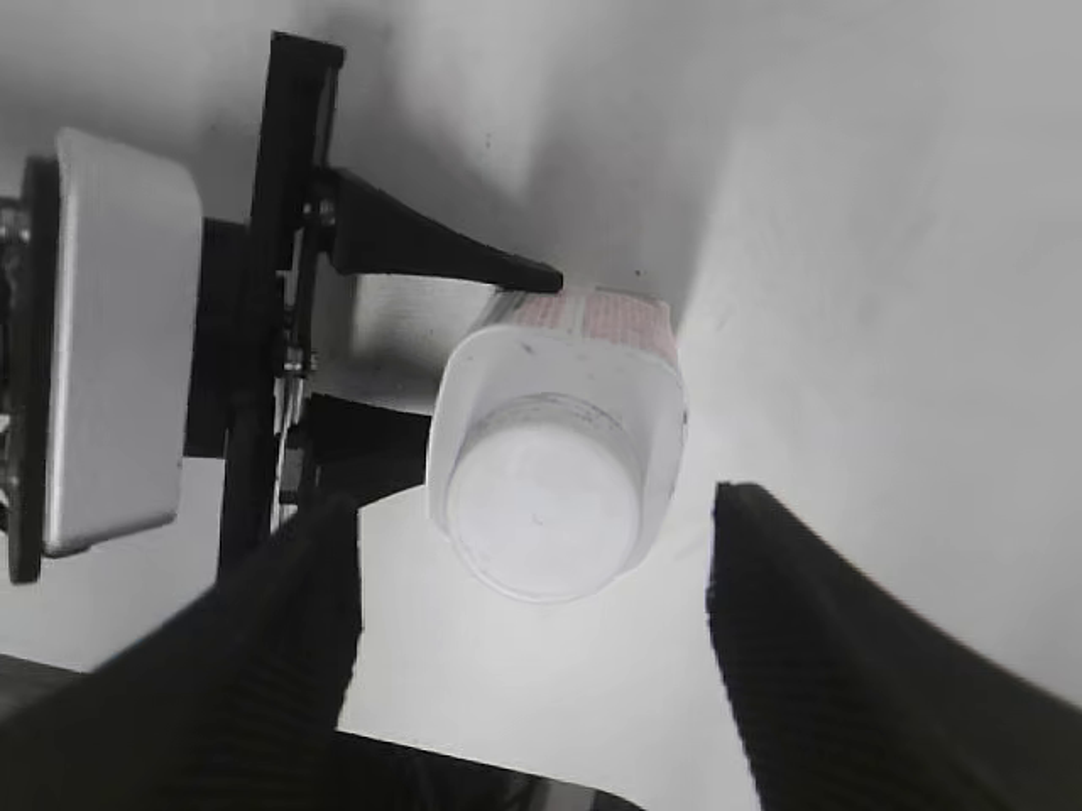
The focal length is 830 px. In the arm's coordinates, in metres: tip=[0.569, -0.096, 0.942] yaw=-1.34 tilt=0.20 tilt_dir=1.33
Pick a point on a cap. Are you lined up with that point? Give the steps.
Cap: at (545, 494)
Where the gripper would land: (571, 437)
Error right in the image ≈ -0.005 m
Error up in the image ≈ -0.011 m
Image right, in the arm's axes = (cos(yaw), sin(yaw)) = (cos(-1.34), sin(-1.34)) = (0.229, -0.973)
Image up, in the arm's axes = (-sin(yaw), cos(yaw)) = (0.973, 0.229)
Move = error right · image right + error up · image up = -0.005 · (0.229, -0.973) + (-0.011) · (0.973, 0.229) = (-0.012, 0.002) m
Goal = tip + move = (0.569, -0.096) + (-0.012, 0.002) = (0.557, -0.094) m
Distance to move = √((-0.012)² + 0.002²) = 0.012 m
Lined up (within 0.02 m)? 0.012 < 0.02, so yes
